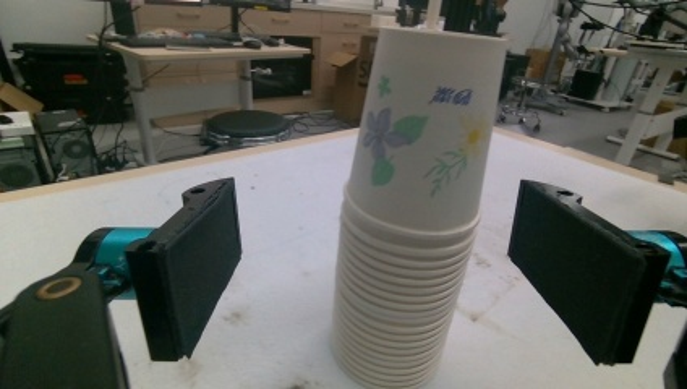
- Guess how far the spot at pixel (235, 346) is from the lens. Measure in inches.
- 8.8 in
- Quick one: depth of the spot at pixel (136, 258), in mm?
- 63 mm
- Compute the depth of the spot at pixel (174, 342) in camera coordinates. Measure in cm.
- 6.8 cm
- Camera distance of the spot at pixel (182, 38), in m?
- 1.496 m
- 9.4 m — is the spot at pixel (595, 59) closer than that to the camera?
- yes
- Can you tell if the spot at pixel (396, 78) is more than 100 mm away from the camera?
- yes
